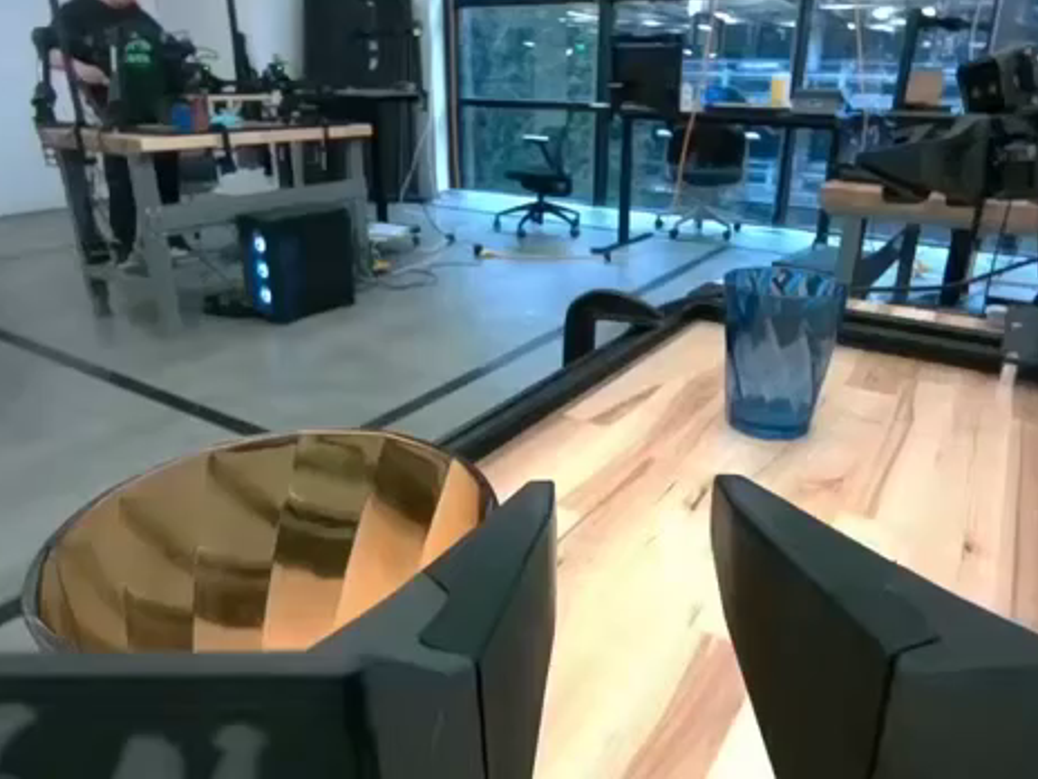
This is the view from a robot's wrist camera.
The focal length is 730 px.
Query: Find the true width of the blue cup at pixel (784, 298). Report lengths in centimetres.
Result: 7.2 centimetres
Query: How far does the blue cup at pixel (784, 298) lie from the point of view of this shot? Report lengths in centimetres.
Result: 49.7 centimetres
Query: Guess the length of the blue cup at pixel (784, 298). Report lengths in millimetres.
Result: 125 millimetres
